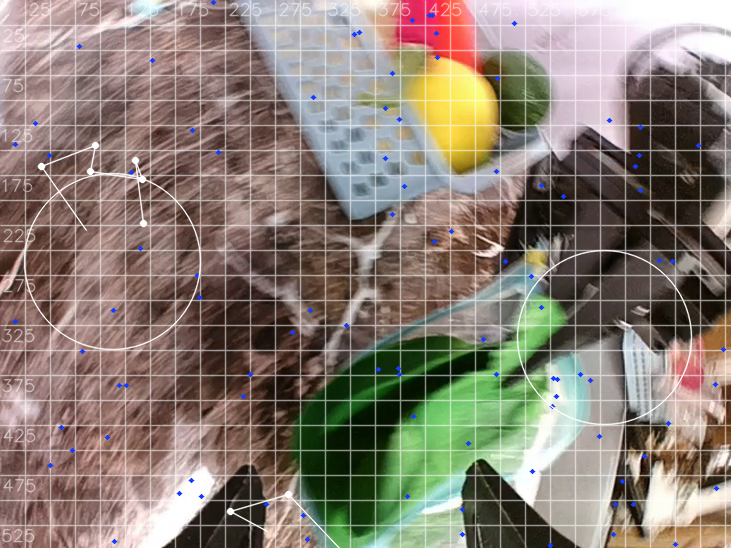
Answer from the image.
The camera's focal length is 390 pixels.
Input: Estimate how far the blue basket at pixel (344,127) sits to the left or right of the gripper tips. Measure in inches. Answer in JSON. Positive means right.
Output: {"right_in": -0.4}
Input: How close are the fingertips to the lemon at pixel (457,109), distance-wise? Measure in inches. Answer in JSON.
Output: {"value_in": 7.1}
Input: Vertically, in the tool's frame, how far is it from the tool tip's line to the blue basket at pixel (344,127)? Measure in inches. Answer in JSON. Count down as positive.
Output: {"down_in": -3.1}
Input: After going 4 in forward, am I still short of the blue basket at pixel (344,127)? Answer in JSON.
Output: {"value": true}
